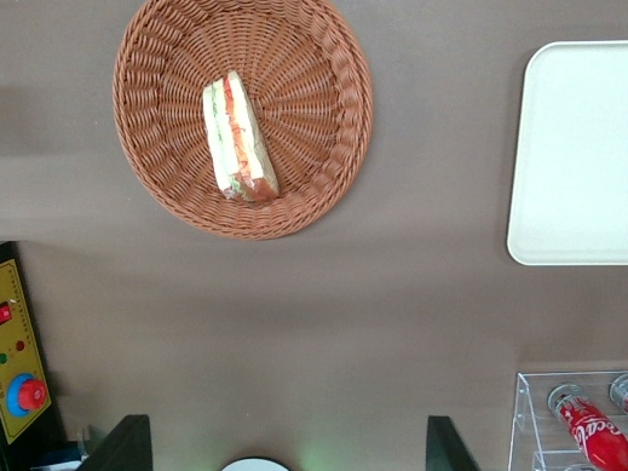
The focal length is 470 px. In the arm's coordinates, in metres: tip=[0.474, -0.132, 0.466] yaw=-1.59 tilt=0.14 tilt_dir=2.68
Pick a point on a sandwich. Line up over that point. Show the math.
Sandwich: at (238, 139)
Where the gripper would land: (336, 209)
Offset right in the image ≈ -0.100 m
Offset up in the image ≈ 0.089 m
Image right, in the arm's axes = (cos(yaw), sin(yaw)) = (cos(-1.59), sin(-1.59)) = (-0.019, -1.000)
Image up, in the arm's axes = (-sin(yaw), cos(yaw)) = (1.000, -0.019)
Move = offset right × image right + offset up × image up = -0.100 × (-0.019, -1.000) + 0.089 × (1.000, -0.019) = (0.091, 0.098) m
Target = tip + move = (0.474, -0.132) + (0.091, 0.098) = (0.565, -0.034) m
Distance to move = √(0.091² + 0.098²) = 0.134 m
Lined up already (within 0.02 m)? 0.134 ≥ 0.02, so no
